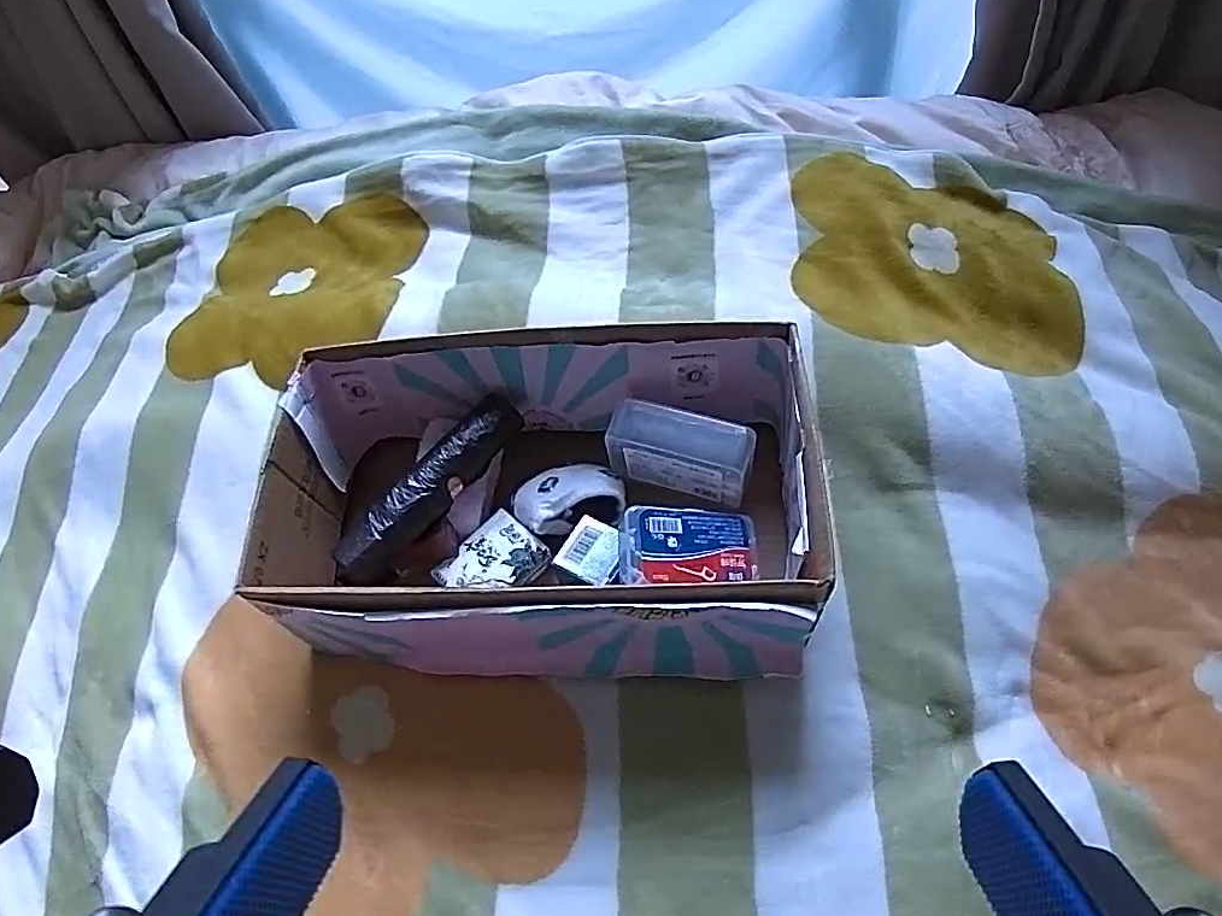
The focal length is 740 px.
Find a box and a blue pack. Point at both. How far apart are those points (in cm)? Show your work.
Box: at (524, 634), depth ≈ 39.1 cm
Blue pack: at (687, 546), depth ≈ 41.5 cm
Offset in the image plane ≈ 10.0 cm
Depth offset = 41.5 − 39.1 = 2.4 cm
Total distance = √(offset in the image plane² + depth offset²) = √(10.0² + 2.4²) = 10.3 cm
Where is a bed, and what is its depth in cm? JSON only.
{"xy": [946, 483], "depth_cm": 46.0}
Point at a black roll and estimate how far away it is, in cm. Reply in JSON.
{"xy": [430, 489], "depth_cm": 43.5}
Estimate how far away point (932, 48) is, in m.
0.817
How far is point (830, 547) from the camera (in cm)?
34.9
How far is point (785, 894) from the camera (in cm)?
35.9
